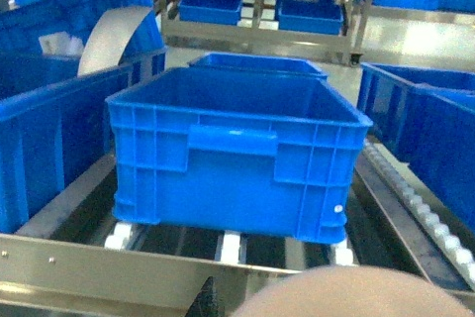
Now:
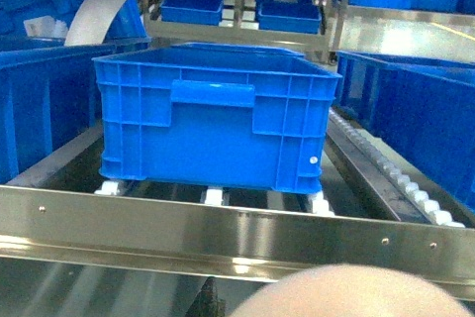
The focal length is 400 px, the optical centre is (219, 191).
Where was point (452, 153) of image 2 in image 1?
out of view
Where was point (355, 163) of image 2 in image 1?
[382, 204]
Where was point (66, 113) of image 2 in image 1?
[79, 146]
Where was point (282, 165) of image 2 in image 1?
[304, 213]
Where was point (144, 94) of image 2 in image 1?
[160, 138]
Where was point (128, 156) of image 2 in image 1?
[142, 199]
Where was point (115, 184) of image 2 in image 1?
[128, 226]
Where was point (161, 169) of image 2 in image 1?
[176, 214]
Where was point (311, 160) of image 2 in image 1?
[335, 209]
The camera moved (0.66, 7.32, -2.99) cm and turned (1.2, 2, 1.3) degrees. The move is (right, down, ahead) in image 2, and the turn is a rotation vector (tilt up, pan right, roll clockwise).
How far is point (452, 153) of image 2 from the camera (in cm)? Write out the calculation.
In image 1: out of view, so can't triangulate
Depth ~ 61.5 cm
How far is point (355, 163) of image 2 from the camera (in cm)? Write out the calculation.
In image 1: (382, 204)
Lens distortion: small
Without the rotation = (382, 204) rotated by (-1.2, -2, -1.3) degrees = (366, 209)
Parallax in y = 209 - 163 = 46 px
Pixels from centre = 209 - 191 = 18 px
Depth = (focal length * move down - pixels from centre * move ahead) / parallax = (400 * 7.32 - 18 * (-2.99)) / 46 = (2928 - (-53.82)) / 46 = 2981.82 / 46 = 64.8 cm
